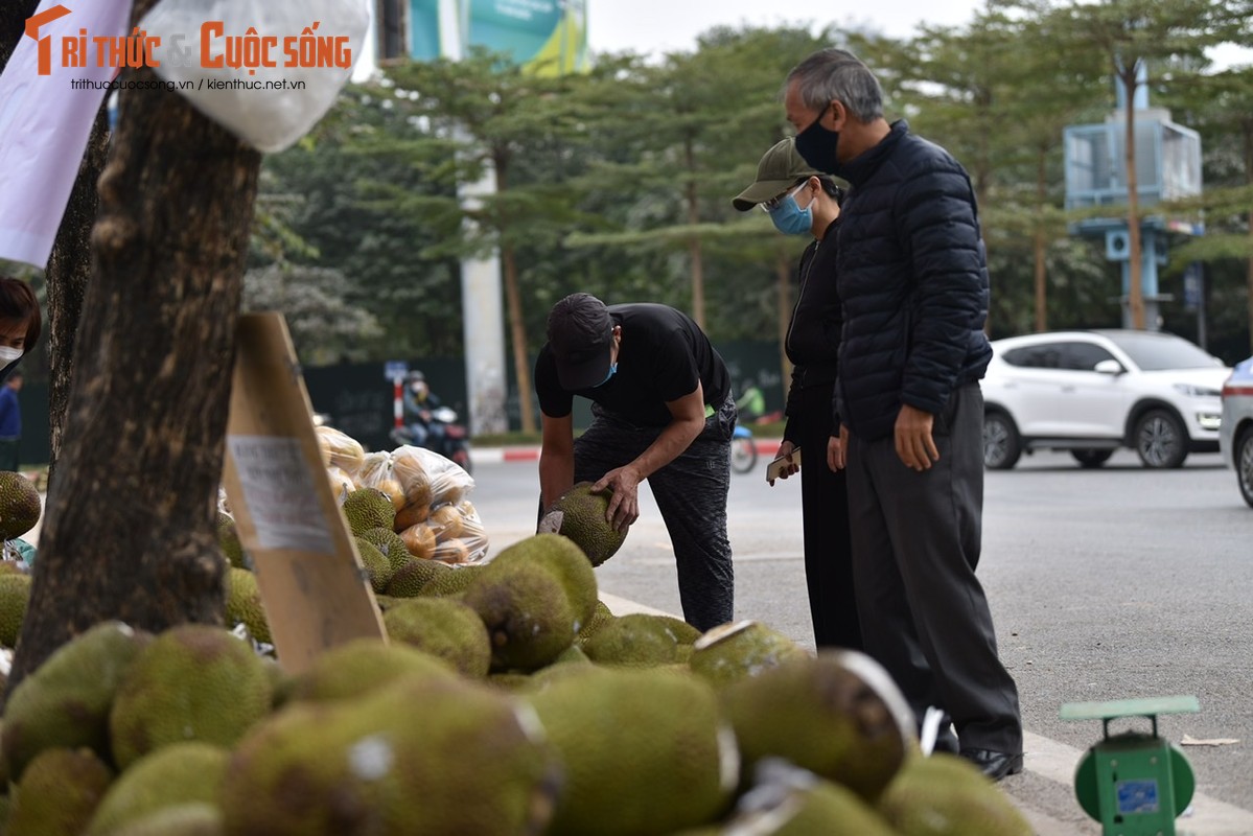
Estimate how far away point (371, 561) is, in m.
4.336
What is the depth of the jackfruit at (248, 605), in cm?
353.3
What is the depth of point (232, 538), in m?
4.258
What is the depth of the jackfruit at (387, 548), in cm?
493.4
